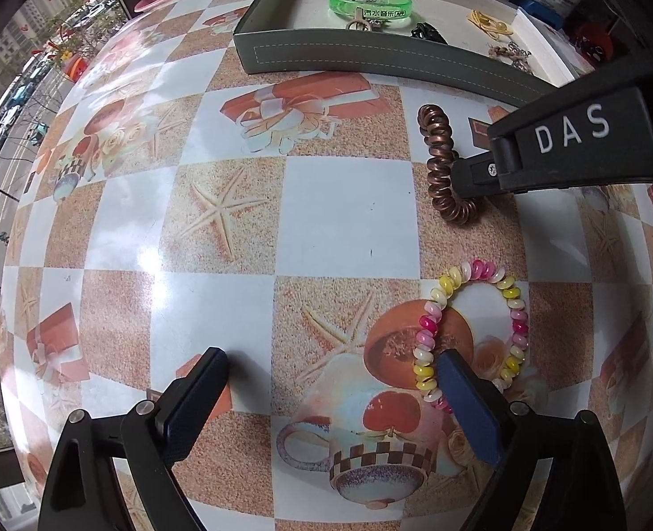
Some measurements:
farther object (point (133, 95) | point (461, 275)): point (133, 95)
Distance (point (296, 249), point (133, 95)) (cm): 21
camera range to point (296, 249) (cm): 13
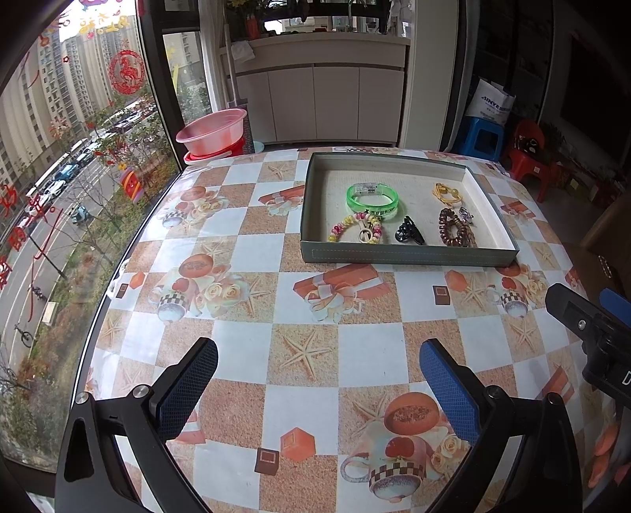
Distance (point (410, 376), point (147, 374)) (cm): 28
camera range to point (147, 374) (cm): 21
